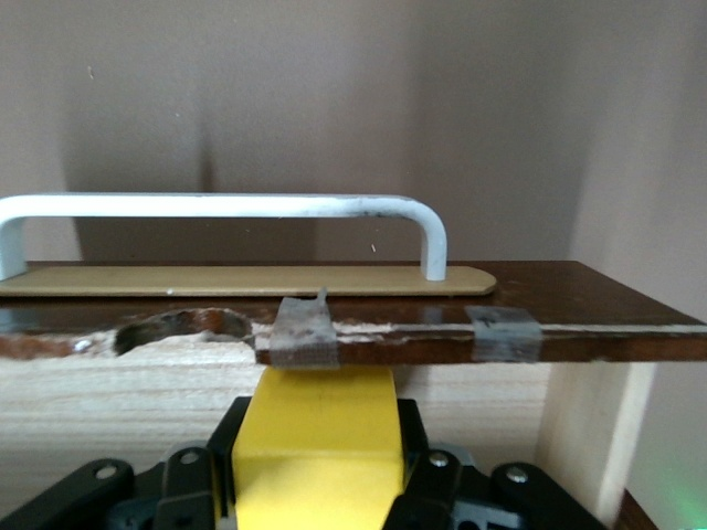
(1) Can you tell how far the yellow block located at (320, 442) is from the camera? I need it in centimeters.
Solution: 11.5 cm.
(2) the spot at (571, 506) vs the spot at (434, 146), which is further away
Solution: The spot at (434, 146).
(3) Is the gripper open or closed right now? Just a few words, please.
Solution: Open, around a yellow block
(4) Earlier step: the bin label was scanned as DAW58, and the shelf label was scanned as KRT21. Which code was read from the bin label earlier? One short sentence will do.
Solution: The bin label was scanned as DAW58.
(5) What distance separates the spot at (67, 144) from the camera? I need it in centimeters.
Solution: 28.3 cm.
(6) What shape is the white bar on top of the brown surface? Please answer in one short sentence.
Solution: It is a long straight bar with rounded bends at its ends, like a handle.
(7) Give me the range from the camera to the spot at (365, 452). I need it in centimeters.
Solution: 11.2 cm.
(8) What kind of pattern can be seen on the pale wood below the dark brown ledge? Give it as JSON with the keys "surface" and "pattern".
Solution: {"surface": "pale wood", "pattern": "wood grain lines"}
